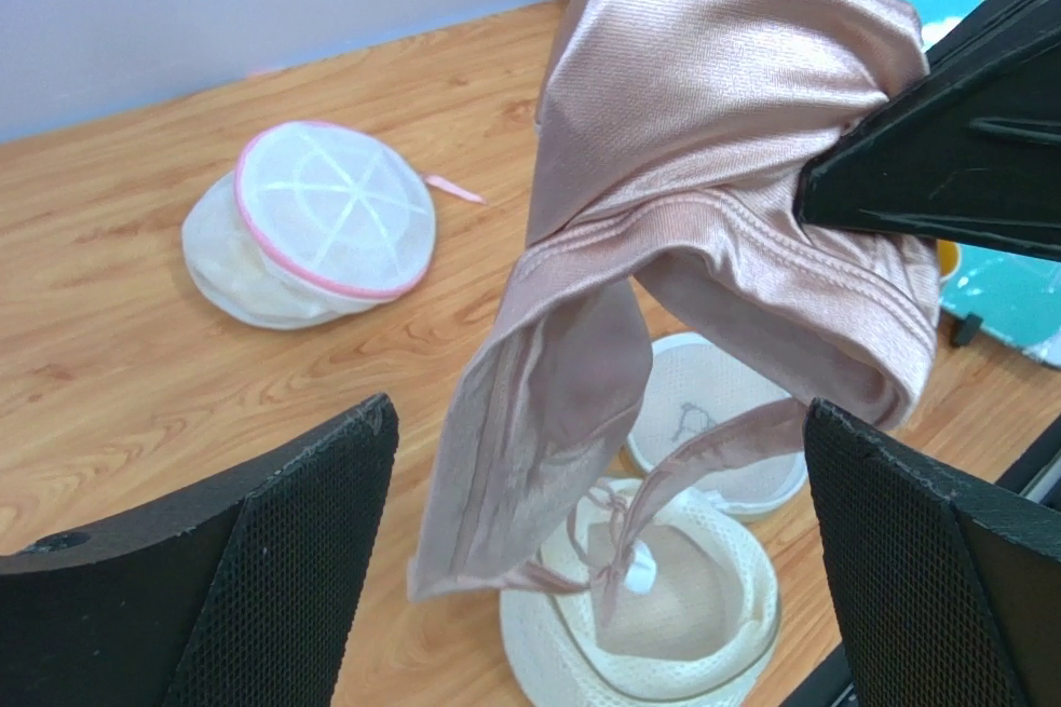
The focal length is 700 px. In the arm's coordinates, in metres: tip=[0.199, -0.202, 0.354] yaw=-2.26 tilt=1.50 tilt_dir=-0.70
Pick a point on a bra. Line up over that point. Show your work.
Bra: pixel (680, 141)
Where the gripper would land: (504, 680)
Error right in the image ~ 0.008 m
Error up in the image ~ 0.035 m
Image right, in the arm's axes = (cos(yaw), sin(yaw)) = (cos(-2.26), sin(-2.26)) = (-0.636, -0.772)
Image up, in the arm's axes = (-sin(yaw), cos(yaw)) = (0.772, -0.636)
Move = error right * image right + error up * image up = 0.008 * (-0.636, -0.772) + 0.035 * (0.772, -0.636) = (0.022, -0.028) m
Target = tip + move = (0.199, -0.202) + (0.022, -0.028) = (0.221, -0.230) m
Length of the move = sqrt(0.022**2 + (-0.028)**2) = 0.036 m
Lined up before moving (within 0.02 m)? 0.036 >= 0.02, so no
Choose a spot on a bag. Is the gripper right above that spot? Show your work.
Bag: pixel (641, 619)
Where the gripper would land: (504, 680)
Error right in the image ~ 0.086 m
Error up in the image ~ 0.039 m
Image right, in the arm's axes = (cos(yaw), sin(yaw)) = (cos(-2.26), sin(-2.26)) = (-0.636, -0.772)
Image up, in the arm's axes = (-sin(yaw), cos(yaw)) = (0.772, -0.636)
Move = error right * image right + error up * image up = 0.086 * (-0.636, -0.772) + 0.039 * (0.772, -0.636) = (-0.025, -0.091) m
Target = tip + move = (0.199, -0.202) + (-0.025, -0.091) = (0.174, -0.293) m
Length of the move = sqrt((-0.025)**2 + (-0.091)**2) = 0.094 m
Lined up (within 0.02 m)? 0.094 >= 0.02, so no
